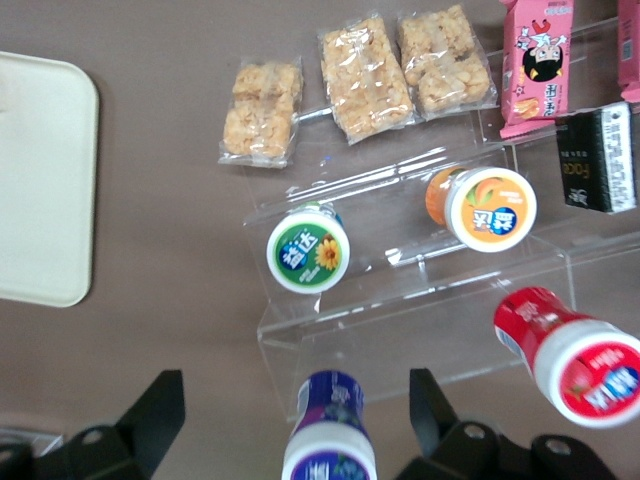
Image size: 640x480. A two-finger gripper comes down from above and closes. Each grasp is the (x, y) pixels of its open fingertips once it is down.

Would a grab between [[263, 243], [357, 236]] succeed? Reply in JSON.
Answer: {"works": true}

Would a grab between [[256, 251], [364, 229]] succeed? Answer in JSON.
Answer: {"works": true}

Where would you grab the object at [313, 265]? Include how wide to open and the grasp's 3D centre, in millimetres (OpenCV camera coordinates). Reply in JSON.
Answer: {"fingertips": [[262, 226], [359, 262]], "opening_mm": 76, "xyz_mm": [-10, 3, 285]}

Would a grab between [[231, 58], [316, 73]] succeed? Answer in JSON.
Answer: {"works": false, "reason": "slips"}

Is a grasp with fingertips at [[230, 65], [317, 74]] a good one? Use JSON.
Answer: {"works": false, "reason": "off_balance"}

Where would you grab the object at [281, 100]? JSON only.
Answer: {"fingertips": [[223, 105], [310, 117]]}

